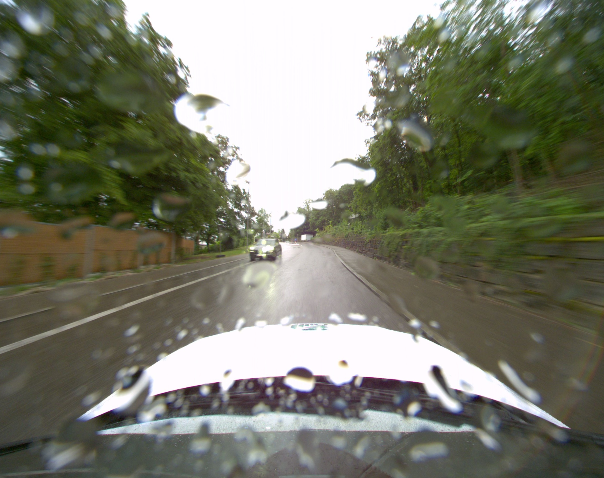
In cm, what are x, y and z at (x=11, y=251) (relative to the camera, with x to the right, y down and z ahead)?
(-796, 38, 610)

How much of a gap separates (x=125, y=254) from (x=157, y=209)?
2654 mm

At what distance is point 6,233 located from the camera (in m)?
5.99

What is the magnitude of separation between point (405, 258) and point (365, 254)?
9516 millimetres

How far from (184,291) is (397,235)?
10.7 meters

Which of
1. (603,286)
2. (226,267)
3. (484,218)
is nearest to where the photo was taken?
(603,286)

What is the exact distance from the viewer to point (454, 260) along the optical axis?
6966mm

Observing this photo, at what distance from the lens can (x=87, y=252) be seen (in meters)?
8.15

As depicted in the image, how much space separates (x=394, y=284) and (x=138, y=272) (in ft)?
34.0

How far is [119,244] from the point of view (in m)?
9.55

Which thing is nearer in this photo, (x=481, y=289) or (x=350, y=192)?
(x=481, y=289)

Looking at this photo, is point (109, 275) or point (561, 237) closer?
point (561, 237)

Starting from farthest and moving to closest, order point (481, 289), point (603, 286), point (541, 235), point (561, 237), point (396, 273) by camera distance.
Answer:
point (396, 273) → point (481, 289) → point (541, 235) → point (561, 237) → point (603, 286)

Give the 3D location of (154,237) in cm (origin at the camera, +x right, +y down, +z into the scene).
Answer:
(-787, -4, 1175)

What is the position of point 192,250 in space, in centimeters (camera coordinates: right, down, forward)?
(-1424, 157, 2818)

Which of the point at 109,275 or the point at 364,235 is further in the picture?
the point at 364,235

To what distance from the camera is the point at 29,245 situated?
6470 millimetres

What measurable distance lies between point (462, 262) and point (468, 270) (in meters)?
0.29

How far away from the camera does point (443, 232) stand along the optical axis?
804 cm

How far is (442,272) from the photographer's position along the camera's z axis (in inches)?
309

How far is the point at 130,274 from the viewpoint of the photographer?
9.36 meters

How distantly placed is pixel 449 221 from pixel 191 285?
9.50 m

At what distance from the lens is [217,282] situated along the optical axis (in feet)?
27.2
